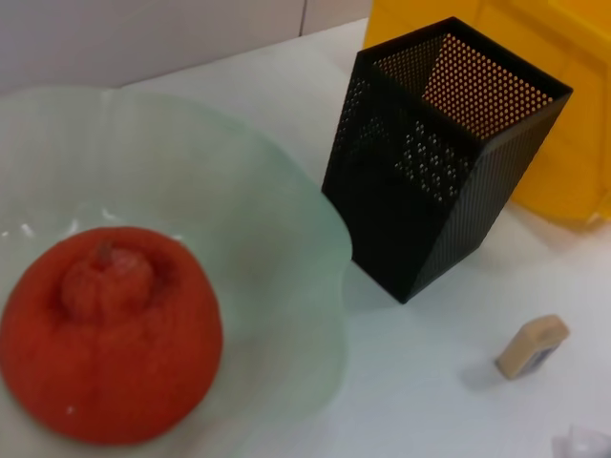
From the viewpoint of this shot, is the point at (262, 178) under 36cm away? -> yes
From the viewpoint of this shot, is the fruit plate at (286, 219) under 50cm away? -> yes
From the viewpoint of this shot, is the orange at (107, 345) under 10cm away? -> no
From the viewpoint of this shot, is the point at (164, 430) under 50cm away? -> yes
